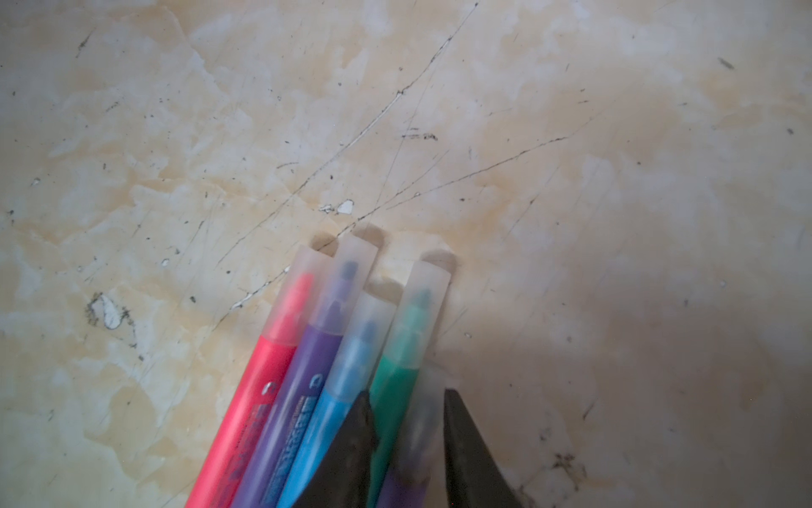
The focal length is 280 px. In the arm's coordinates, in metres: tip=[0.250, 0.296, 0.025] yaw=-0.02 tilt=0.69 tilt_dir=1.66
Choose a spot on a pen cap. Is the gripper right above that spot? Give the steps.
Pen cap: pixel (424, 419)
Going straight down, the gripper lands at: (413, 402)
Gap right in the image: about 0.004 m
Gap up in the image: about -0.006 m
Image right, in the arm's axes = (cos(yaw), sin(yaw)) = (cos(-0.02), sin(-0.02)) = (1.000, -0.020)
Image up, in the arm's axes = (-sin(yaw), cos(yaw)) = (0.020, 1.000)
Move = gap right * image right + gap up * image up = 0.004 * (1.000, -0.020) + (-0.006) * (0.020, 1.000) = (0.004, -0.006) m
New position = tip + move = (0.250, 0.296) + (0.004, -0.006) = (0.254, 0.290) m
Length of the move = sqrt(0.004^2 + (-0.006)^2) = 0.007 m
Lined up (within 0.02 m)? 0.007 < 0.02, so yes
